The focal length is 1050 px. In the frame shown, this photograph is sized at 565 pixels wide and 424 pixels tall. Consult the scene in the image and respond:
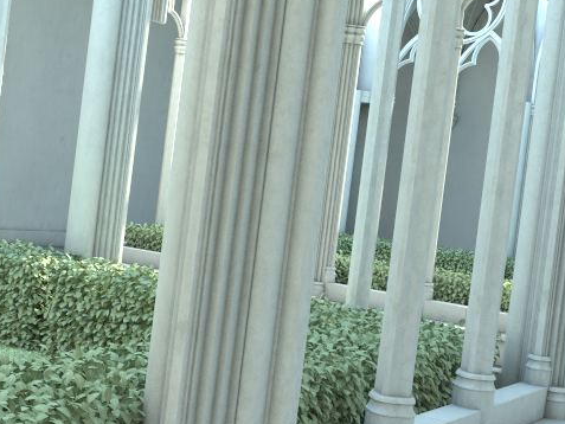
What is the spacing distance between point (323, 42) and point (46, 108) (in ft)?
58.4

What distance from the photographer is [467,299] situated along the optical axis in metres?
13.8

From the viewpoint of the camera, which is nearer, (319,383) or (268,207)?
(268,207)

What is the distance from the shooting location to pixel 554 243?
25.6ft

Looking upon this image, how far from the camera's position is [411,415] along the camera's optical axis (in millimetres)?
5512

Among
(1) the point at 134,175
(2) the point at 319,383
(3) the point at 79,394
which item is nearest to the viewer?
(3) the point at 79,394

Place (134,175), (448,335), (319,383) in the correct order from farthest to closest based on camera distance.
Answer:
(134,175)
(448,335)
(319,383)

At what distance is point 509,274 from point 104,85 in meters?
12.4

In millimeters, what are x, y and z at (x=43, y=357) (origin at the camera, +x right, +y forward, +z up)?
(-2106, 9167, -1277)

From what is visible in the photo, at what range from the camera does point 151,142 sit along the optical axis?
24038 millimetres

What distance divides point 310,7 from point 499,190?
3.02 meters

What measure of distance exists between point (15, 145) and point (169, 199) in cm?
1692

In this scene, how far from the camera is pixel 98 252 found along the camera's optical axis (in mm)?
10241

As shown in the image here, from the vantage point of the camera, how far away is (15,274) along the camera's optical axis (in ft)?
30.8

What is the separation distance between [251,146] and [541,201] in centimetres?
467

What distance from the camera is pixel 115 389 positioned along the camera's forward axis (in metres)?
4.49

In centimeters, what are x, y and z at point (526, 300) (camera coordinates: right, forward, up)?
(185, 810, -67)

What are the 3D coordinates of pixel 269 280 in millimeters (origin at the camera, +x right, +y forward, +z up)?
(-50, 3910, -253)

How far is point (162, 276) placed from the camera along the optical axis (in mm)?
4153

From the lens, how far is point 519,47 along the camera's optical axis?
657cm

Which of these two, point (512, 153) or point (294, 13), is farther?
point (512, 153)

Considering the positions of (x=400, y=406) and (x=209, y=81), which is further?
(x=400, y=406)

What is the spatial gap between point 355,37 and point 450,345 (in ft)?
25.1
